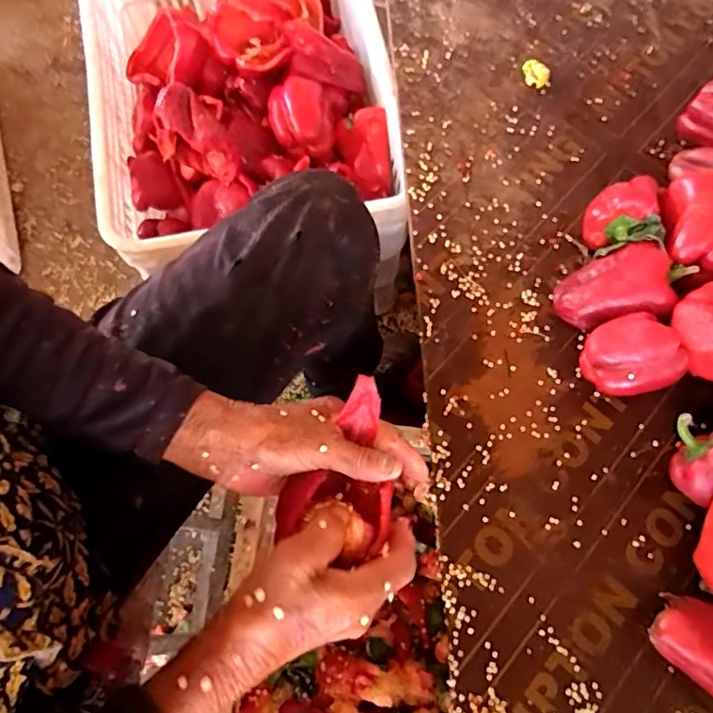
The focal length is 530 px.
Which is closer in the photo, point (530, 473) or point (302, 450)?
point (302, 450)

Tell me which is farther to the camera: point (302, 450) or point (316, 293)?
point (316, 293)

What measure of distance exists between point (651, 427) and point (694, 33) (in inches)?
18.92

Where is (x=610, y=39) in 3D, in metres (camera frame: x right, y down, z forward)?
(0.287, -0.352, 0.622)

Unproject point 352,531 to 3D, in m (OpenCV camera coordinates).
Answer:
(-0.002, 0.103, 0.305)

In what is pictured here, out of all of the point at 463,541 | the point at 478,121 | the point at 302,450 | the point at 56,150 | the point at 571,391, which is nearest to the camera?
the point at 302,450

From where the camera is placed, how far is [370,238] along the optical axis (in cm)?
42.8

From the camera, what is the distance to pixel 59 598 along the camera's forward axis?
300mm

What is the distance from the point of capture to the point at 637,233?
479 mm

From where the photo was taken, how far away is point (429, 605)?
495 mm

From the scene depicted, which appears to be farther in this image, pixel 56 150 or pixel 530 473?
pixel 56 150

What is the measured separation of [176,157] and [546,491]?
51.8cm

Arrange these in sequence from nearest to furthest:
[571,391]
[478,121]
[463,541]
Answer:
1. [463,541]
2. [571,391]
3. [478,121]

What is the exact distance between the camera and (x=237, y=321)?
1.302 feet

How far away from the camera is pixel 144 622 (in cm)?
40.6

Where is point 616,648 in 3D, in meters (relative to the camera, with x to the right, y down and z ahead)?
(0.197, 0.222, 0.385)

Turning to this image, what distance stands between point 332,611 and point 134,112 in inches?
25.85

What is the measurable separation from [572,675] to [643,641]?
6.2 centimetres

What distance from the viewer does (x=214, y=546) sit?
660 millimetres

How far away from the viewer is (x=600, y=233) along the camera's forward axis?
0.500 meters

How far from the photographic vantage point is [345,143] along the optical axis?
646 mm

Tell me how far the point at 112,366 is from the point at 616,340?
0.368 metres

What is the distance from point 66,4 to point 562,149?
3.117 feet
